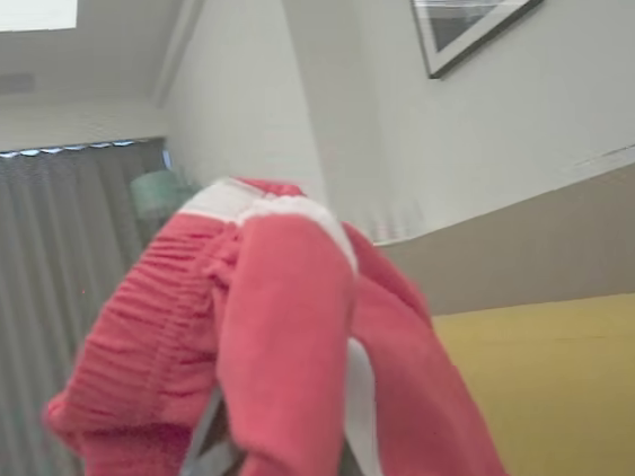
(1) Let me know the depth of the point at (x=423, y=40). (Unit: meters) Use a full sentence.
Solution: The point at (x=423, y=40) appears at a camera distance of 1.762 m.
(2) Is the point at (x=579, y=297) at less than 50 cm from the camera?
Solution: nope
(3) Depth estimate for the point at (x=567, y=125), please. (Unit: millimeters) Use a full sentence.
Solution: The point at (x=567, y=125) sits 1402 mm from the camera.
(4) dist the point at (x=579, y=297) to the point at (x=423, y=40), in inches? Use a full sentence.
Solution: The point at (x=579, y=297) and the point at (x=423, y=40) are 38.2 in apart.
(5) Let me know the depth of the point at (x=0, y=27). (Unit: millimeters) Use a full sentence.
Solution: In this image, the depth of the point at (x=0, y=27) is roughly 2557 mm.
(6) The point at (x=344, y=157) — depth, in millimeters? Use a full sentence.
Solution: From the viewpoint of this photo, the point at (x=344, y=157) is 1952 mm away.
